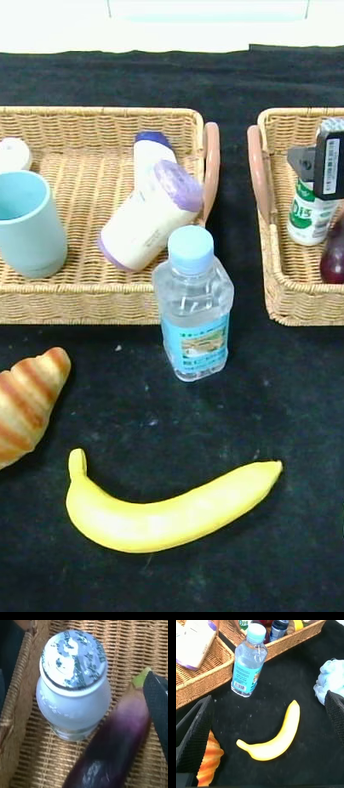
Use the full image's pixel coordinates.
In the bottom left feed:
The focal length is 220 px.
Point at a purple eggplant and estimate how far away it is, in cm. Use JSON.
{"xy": [112, 749], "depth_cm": 18.5}
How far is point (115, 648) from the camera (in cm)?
26.9
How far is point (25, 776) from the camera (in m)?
0.226
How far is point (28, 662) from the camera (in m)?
0.207
